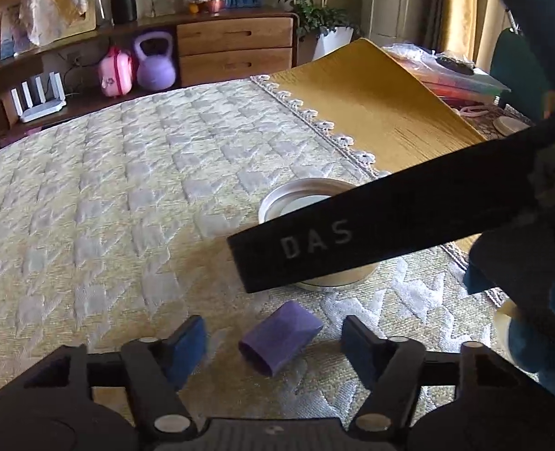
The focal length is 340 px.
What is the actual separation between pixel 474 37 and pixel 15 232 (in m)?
1.707

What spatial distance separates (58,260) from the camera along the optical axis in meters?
0.193

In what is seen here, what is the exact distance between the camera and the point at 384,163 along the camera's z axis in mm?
287

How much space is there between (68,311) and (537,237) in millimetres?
218

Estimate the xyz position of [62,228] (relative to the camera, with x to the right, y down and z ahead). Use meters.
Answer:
(-0.156, 0.001, 0.216)

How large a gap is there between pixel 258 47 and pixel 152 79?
474 millimetres

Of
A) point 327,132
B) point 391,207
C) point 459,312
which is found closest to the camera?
point 391,207

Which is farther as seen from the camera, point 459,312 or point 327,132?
point 327,132

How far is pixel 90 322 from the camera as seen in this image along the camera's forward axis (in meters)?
0.160

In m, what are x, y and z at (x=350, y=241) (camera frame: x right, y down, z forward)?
(0.019, 0.004, 0.086)

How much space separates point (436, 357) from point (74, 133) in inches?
15.93

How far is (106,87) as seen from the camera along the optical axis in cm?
125.7

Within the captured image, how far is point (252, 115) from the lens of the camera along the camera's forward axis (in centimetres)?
35.5

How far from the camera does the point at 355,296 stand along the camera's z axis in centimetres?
17.9

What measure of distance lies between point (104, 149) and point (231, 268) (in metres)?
0.206

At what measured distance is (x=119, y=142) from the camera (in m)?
0.311

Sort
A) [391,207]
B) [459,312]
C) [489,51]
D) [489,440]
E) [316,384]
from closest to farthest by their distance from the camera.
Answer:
[489,440] < [391,207] < [316,384] < [459,312] < [489,51]

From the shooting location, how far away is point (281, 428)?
56 mm

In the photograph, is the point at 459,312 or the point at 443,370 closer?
the point at 443,370

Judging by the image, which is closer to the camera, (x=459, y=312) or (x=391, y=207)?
(x=391, y=207)

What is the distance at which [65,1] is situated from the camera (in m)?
1.073

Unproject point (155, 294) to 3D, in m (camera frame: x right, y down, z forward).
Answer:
(-0.067, 0.037, 0.178)

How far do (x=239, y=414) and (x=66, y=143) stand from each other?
13.22 inches
